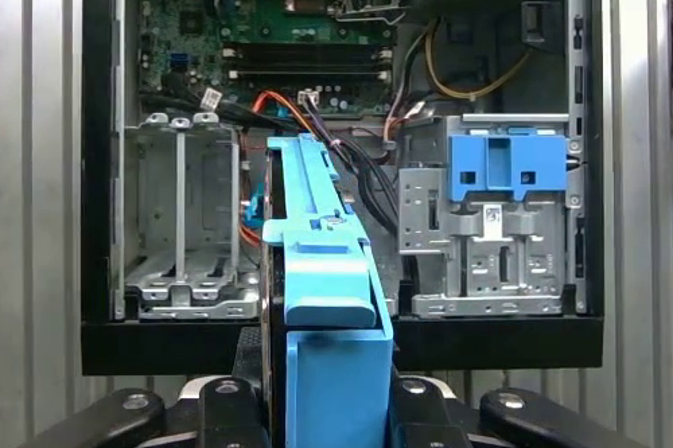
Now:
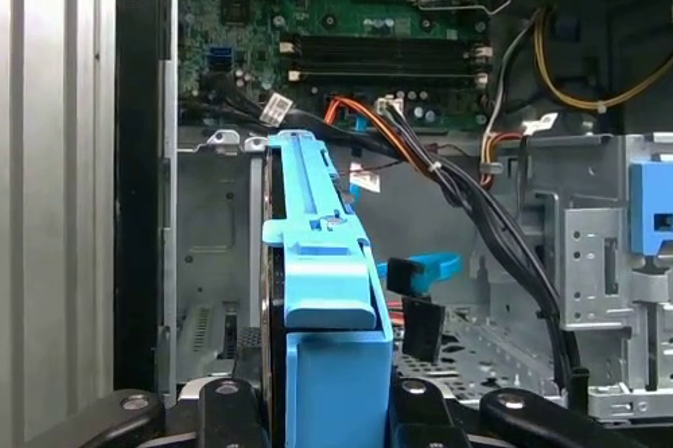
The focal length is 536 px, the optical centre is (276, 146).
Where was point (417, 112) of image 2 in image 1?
[333, 102]
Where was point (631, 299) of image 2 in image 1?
[449, 233]
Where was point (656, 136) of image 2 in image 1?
[464, 116]
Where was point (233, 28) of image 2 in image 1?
[190, 38]
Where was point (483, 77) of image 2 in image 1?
[383, 74]
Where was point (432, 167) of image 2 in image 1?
[332, 143]
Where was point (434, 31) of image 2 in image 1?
[349, 38]
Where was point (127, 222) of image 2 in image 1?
[89, 173]
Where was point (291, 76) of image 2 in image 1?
[231, 74]
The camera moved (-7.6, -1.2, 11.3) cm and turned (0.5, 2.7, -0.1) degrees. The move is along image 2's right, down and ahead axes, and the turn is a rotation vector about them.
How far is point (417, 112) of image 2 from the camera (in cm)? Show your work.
In image 1: (333, 102)
Lens distortion: small
Without the rotation = (333, 102) rotated by (-0.5, -2.7, 0.1) degrees = (308, 107)
Disparity in x = 308 - 417 = -109 px
Pixels from centre = 308 - 276 = 32 px
Depth = (focal length × move right - pixels from centre × move ahead) / disparity = (536 × (-7.6) - 32 × 11.3) / (-109) = (-4073.6 - 361.6) / (-109) = -4435.2 / (-109) = 40.7 cm
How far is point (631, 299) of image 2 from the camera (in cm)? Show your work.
In image 1: (449, 233)
Lens distortion: small
Without the rotation = (449, 233) rotated by (-0.5, -2.7, 0.1) degrees = (422, 237)
Disparity in x = 422 - 631 = -209 px
Pixels from centre = 422 - 276 = 146 px
Depth = (focal length × move right - pixels from centre × move ahead) / disparity = (536 × (-7.6) - 146 × 11.3) / (-209) = (-4073.6 - 1649.8) / (-209) = -5723.4 / (-209) = 27.4 cm
